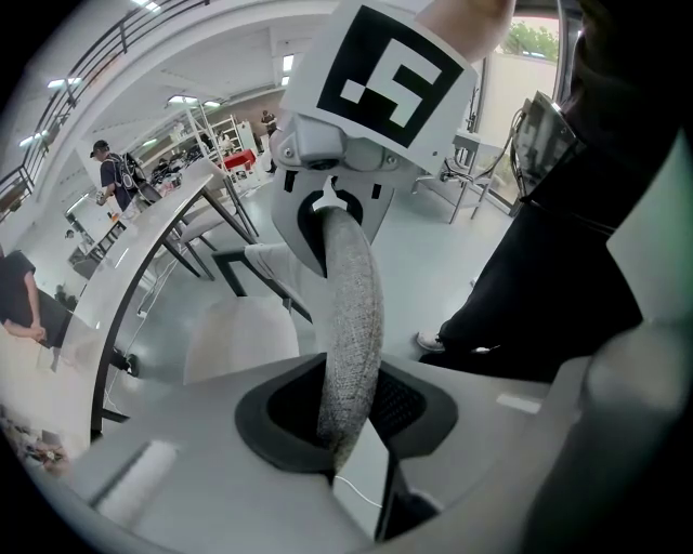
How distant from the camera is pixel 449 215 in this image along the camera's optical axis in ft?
4.349

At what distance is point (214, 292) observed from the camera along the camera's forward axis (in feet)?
3.318

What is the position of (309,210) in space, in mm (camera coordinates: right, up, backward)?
(-28, 54, -134)

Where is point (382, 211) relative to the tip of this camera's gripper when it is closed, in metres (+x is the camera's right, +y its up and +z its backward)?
(0.027, 0.107, -0.022)

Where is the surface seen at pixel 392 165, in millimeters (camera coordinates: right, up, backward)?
(35, 76, -99)

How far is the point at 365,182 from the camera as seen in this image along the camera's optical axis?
117 mm

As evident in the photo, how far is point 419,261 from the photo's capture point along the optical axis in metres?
1.049

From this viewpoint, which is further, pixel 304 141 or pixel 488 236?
pixel 488 236

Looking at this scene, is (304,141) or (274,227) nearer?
(304,141)

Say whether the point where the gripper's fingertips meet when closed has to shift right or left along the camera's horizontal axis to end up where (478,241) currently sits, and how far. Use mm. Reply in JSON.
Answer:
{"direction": "right", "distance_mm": 1128}

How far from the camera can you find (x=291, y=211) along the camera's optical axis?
117 millimetres

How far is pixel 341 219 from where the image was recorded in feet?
0.444

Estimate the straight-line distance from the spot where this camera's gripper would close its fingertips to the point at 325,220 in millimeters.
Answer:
106

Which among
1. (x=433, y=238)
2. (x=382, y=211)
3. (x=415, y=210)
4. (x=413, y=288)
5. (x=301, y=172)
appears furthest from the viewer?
(x=415, y=210)

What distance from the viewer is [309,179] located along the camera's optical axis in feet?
0.342

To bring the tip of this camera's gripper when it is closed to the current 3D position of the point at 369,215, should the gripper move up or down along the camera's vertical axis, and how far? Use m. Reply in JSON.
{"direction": "up", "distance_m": 0.103}

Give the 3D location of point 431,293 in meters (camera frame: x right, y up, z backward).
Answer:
(0.536, -0.120, -0.902)

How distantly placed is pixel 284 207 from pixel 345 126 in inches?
2.76

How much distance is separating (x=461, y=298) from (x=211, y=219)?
5.304ft

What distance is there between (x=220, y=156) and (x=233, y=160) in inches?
9.35

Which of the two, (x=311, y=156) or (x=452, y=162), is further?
(x=452, y=162)

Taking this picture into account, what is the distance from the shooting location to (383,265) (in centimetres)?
105.8

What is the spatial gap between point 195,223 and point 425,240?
163.6 centimetres

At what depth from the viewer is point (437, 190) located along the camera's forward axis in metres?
1.311

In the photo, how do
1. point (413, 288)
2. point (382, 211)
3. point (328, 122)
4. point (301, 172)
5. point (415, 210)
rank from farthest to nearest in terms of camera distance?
point (415, 210) > point (413, 288) > point (382, 211) > point (301, 172) > point (328, 122)

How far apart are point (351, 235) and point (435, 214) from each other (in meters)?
1.575

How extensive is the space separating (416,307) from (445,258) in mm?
475
